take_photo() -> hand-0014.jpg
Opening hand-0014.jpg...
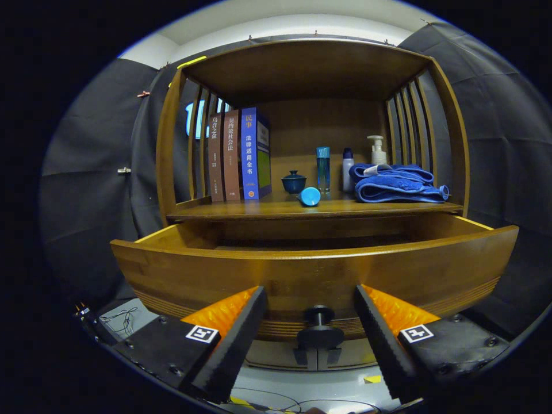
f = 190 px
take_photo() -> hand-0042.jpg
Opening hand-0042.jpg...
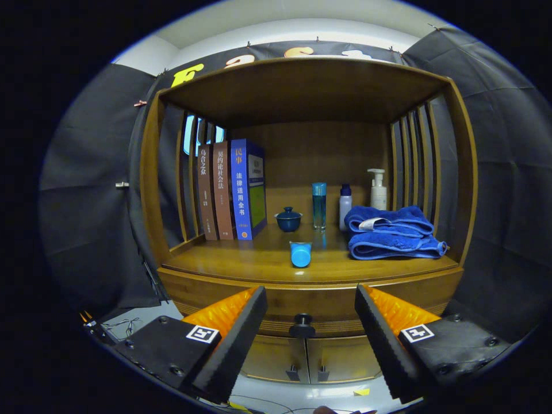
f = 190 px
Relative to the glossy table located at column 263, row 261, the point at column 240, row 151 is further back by 98 millimeters.
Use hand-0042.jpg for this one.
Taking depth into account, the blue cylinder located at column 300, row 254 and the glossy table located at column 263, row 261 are 77 millimeters apart.
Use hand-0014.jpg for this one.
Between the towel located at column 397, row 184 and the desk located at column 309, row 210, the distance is 163 millimeters.
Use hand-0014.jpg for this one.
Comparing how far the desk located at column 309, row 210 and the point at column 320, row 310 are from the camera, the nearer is the point at column 320, row 310.
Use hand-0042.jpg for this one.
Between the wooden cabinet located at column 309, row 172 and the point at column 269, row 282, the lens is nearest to the point at column 269, row 282.
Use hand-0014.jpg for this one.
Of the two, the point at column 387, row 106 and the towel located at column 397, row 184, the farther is the point at column 387, row 106.
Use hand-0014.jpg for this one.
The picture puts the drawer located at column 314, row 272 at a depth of 132 millimeters.
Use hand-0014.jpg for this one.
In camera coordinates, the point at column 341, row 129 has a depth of 540 millimeters.
